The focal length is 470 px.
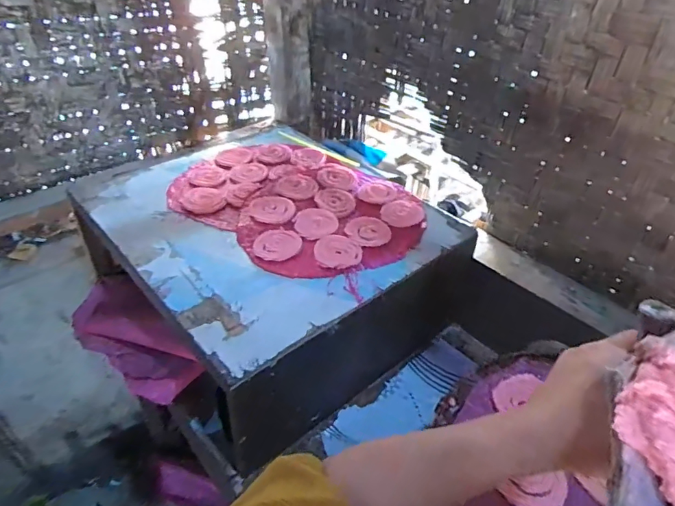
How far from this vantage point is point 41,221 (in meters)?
1.180

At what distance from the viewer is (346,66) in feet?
4.207

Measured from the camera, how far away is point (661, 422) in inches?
9.15

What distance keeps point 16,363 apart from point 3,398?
0.098 m

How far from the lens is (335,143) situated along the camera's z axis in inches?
56.15

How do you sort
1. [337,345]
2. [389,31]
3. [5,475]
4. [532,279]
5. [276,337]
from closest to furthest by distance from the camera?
[276,337] < [337,345] < [532,279] < [389,31] < [5,475]

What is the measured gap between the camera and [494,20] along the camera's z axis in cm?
89.4

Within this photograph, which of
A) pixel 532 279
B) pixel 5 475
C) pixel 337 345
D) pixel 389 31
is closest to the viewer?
pixel 337 345

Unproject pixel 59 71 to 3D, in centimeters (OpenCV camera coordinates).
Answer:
(-65.0, -42.4, 109.1)

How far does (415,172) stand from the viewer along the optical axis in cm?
130.5

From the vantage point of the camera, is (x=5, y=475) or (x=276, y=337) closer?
(x=276, y=337)

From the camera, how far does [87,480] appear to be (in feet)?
4.771

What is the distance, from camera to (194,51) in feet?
4.110

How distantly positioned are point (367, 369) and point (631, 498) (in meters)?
0.616

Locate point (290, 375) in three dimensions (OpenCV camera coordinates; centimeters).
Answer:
(-6.7, 17.5, 66.8)

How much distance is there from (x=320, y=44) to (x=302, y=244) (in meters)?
0.726

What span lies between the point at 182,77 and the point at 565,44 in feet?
3.084

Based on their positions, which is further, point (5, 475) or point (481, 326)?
point (5, 475)

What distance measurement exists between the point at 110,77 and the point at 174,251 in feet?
2.146

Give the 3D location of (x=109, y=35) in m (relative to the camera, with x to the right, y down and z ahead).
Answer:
(-0.548, -0.523, 1.122)

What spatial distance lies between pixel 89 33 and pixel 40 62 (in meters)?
0.128

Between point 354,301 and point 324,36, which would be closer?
point 354,301

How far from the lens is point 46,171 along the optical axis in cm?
117.9
